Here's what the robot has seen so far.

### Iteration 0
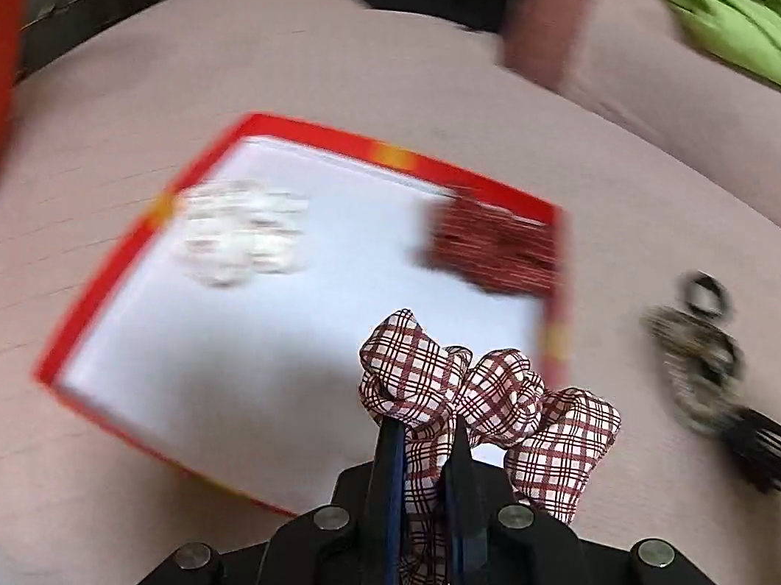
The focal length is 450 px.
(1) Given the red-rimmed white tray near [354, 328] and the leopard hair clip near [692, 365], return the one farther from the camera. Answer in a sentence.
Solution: Measured from the camera, the farther of the red-rimmed white tray near [354, 328] and the leopard hair clip near [692, 365] is the leopard hair clip.

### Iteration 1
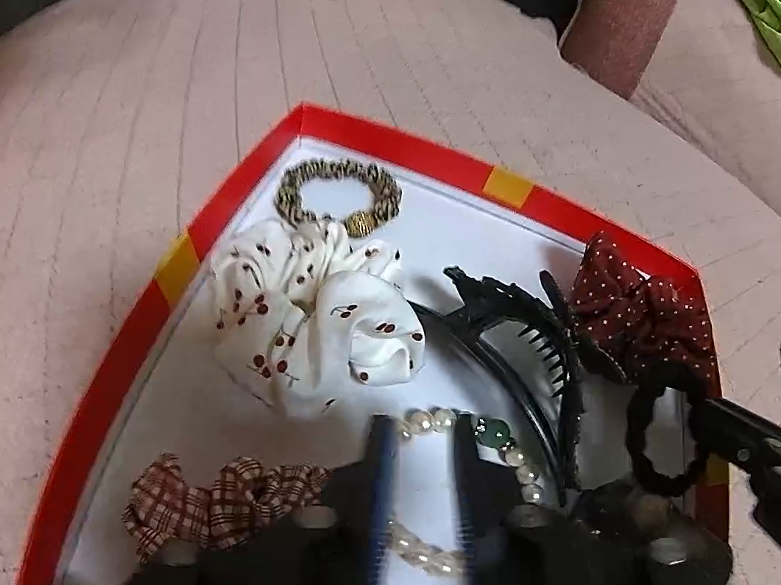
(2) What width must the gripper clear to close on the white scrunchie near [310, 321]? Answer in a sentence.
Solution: The width of the white scrunchie near [310, 321] is 6.5 cm.
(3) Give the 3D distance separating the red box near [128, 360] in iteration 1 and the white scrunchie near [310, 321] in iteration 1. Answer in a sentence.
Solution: The red box near [128, 360] in iteration 1 and the white scrunchie near [310, 321] in iteration 1 sit about 7.4 cm from each other.
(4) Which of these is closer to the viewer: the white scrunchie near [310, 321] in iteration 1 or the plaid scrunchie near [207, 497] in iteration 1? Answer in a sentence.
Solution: Between the white scrunchie near [310, 321] in iteration 1 and the plaid scrunchie near [207, 497] in iteration 1, the one closer to the camera is the plaid scrunchie.
